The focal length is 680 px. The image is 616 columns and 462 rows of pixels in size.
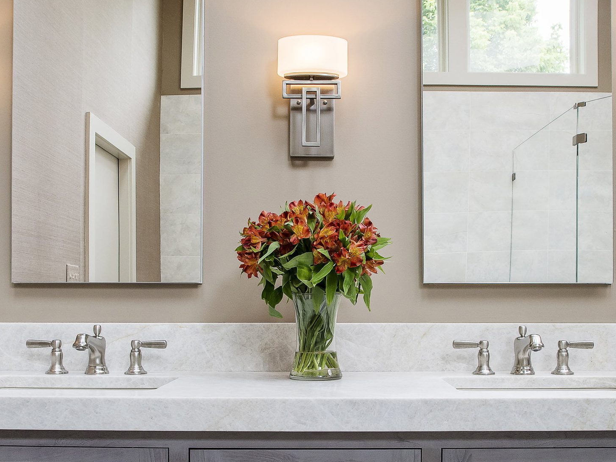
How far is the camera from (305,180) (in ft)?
6.14

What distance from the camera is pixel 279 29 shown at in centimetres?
194

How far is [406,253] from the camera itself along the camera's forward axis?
1849 mm

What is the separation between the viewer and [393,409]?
122cm

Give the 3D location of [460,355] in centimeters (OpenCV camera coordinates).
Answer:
(41, 34, 178)

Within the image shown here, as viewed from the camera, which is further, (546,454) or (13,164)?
(13,164)

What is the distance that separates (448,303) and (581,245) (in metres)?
0.39

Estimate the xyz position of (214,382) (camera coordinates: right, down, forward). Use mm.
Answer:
(-214, 350, 1507)

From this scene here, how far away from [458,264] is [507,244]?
0.46 feet

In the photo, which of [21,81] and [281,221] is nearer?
[281,221]

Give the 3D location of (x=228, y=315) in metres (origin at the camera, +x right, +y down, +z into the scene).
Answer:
(-0.22, 0.24, 1.84)

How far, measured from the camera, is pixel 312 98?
187cm

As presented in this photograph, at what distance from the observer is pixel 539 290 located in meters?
1.83

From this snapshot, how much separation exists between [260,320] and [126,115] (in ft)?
2.14

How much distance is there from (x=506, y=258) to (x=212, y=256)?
793mm

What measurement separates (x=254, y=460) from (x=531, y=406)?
1.74 feet

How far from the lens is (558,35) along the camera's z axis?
6.24 ft

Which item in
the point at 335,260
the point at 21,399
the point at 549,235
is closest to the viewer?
the point at 21,399

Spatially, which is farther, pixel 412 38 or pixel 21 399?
pixel 412 38

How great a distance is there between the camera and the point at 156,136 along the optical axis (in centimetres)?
187

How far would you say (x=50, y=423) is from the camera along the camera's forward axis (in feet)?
4.02

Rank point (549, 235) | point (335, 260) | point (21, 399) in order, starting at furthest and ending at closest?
point (549, 235), point (335, 260), point (21, 399)

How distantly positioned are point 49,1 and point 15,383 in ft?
3.36
